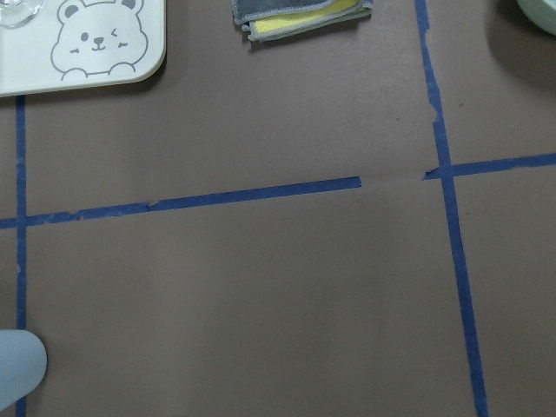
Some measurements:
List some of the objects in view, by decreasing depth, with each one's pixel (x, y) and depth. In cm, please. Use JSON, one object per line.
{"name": "white bear tray", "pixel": [68, 44], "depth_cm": 40.4}
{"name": "folded cloth", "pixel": [277, 25], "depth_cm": 36.7}
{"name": "blue tape", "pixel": [331, 185], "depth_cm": 35.3}
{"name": "blue tape", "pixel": [544, 160], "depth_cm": 33.4}
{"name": "light blue cup", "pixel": [23, 355], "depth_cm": 33.1}
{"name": "blue tape", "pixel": [467, 315], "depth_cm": 32.5}

